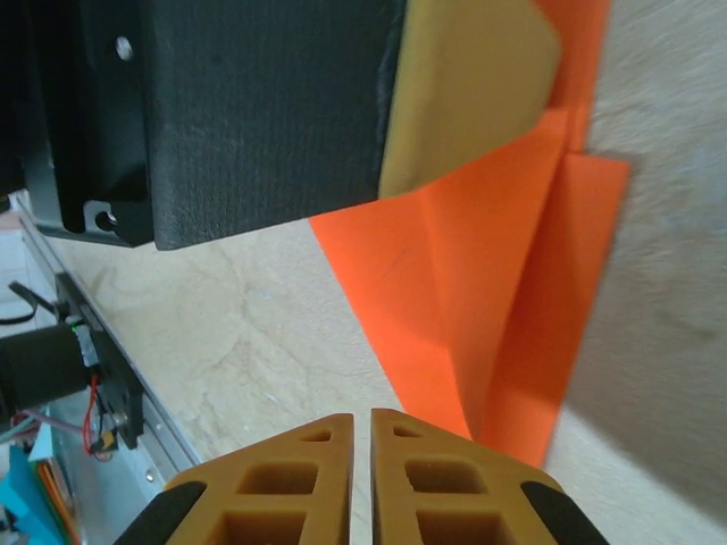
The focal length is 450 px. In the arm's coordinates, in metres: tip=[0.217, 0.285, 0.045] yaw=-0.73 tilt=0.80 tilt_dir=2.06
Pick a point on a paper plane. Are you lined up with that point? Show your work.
Paper plane: pixel (500, 308)
Spot straight below the gripper: (457, 377)
Gap right in the image: about 0.011 m
Gap up in the image: about 0.022 m
Image right, in the arm's axes = (cos(yaw), sin(yaw)) = (cos(-0.73), sin(-0.73)) = (0.745, -0.667)
Image up, in the arm's axes = (-sin(yaw), cos(yaw)) = (0.667, 0.745)
Move = gap right * image right + gap up * image up = 0.011 * (0.745, -0.667) + 0.022 * (0.667, 0.745) = (0.023, 0.009) m
New position = tip + move = (0.217, 0.285) + (0.023, 0.009) = (0.240, 0.294) m
Distance to move = sqrt(0.023^2 + 0.009^2) = 0.025 m
Lined up (within 0.02 m)? 0.025 >= 0.02, so no
